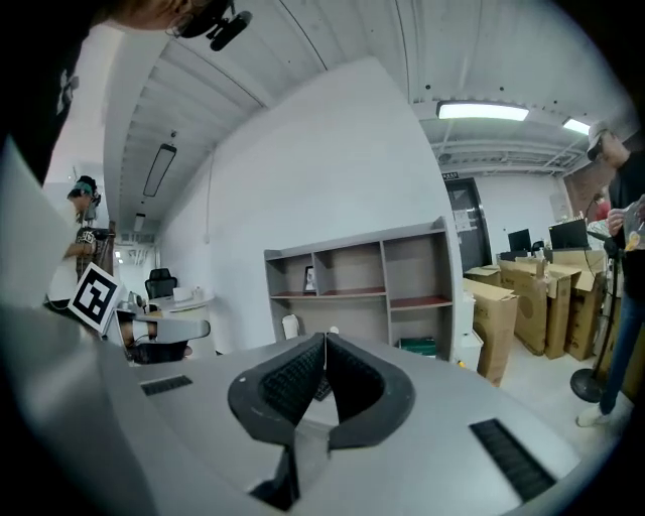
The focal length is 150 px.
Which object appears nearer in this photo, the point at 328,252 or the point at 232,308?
the point at 328,252

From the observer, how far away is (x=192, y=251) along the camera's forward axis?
5.215 ft

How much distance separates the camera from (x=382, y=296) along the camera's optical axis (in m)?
0.688

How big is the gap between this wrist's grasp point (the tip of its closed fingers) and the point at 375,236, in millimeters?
671

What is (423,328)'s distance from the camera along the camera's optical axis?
0.606 m

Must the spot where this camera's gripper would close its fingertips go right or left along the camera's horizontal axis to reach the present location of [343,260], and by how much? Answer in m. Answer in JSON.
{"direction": "right", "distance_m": 0.102}

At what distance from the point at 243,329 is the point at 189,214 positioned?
1.804 m

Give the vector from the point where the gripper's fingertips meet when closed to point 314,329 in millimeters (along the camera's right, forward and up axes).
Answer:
(-49, 738, -364)

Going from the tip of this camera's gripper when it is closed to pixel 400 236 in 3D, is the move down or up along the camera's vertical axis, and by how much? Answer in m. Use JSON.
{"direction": "up", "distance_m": 0.138}

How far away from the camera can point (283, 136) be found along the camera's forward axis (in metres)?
0.973

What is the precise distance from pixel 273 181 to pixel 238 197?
0.421m

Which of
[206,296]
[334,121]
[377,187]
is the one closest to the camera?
[377,187]

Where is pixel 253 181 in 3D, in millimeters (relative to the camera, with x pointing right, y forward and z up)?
(-572, 1089, 614)

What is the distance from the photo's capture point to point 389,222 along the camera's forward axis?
27.05 inches

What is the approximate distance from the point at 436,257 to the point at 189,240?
2.552 metres

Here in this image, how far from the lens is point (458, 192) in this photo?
243.0cm

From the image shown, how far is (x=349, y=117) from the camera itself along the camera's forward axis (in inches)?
29.86

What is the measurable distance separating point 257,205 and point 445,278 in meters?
1.227

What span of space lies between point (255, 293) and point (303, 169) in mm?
929

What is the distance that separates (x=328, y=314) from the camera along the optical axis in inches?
31.88

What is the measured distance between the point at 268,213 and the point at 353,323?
88.5 cm

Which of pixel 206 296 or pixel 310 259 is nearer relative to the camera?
pixel 310 259

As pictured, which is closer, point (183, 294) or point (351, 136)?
point (351, 136)

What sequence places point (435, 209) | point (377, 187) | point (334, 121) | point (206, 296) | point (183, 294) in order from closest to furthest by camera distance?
point (435, 209) < point (377, 187) < point (334, 121) < point (183, 294) < point (206, 296)

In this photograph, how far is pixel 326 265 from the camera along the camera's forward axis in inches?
31.47

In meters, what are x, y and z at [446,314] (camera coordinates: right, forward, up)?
(0.518, 0.522, -0.241)

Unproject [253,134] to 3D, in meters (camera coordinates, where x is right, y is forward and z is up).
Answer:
(-0.676, 1.137, 1.175)
